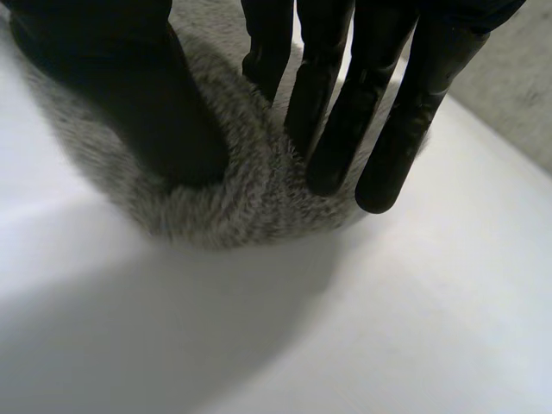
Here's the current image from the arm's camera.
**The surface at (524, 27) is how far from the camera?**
0.537 meters.

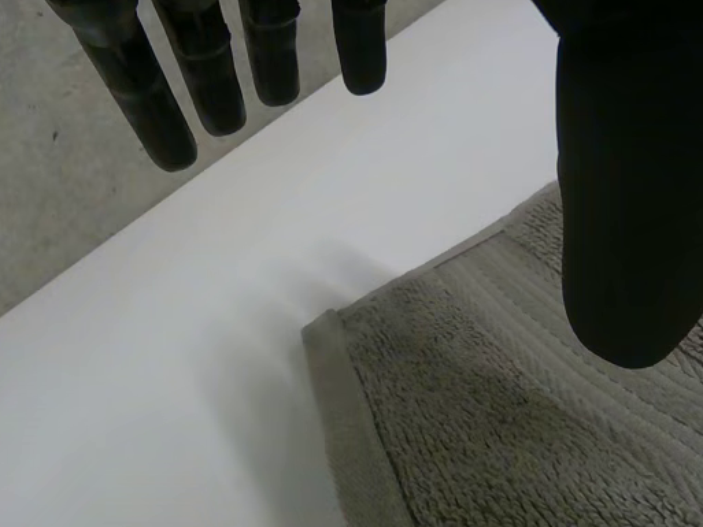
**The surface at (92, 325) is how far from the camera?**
0.383 meters.

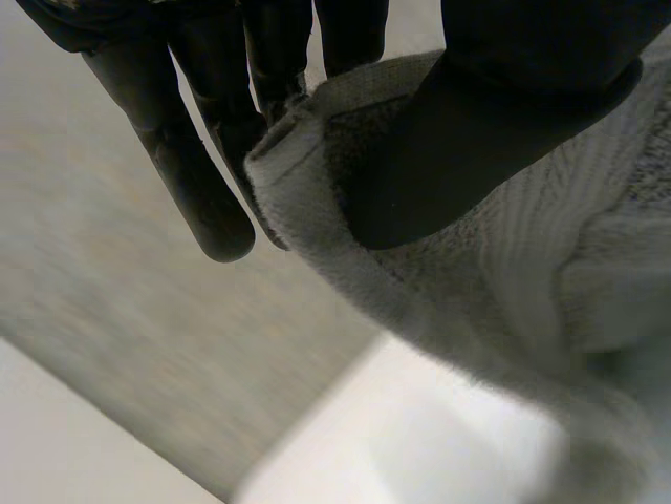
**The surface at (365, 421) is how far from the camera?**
0.519 meters.

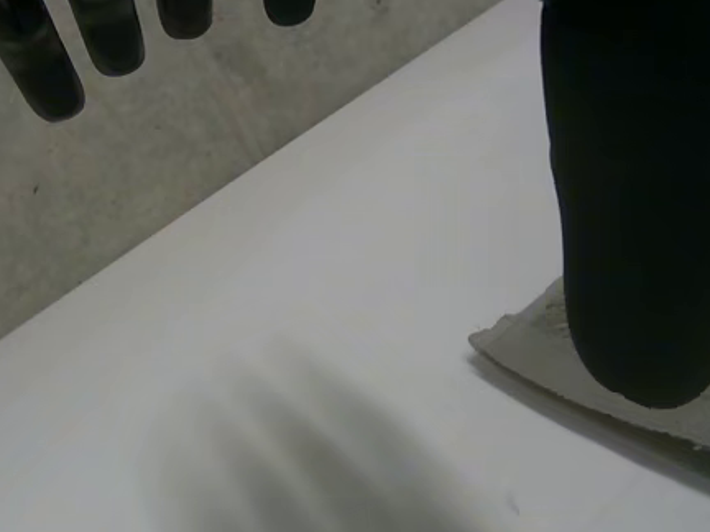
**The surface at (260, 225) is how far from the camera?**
0.532 meters.

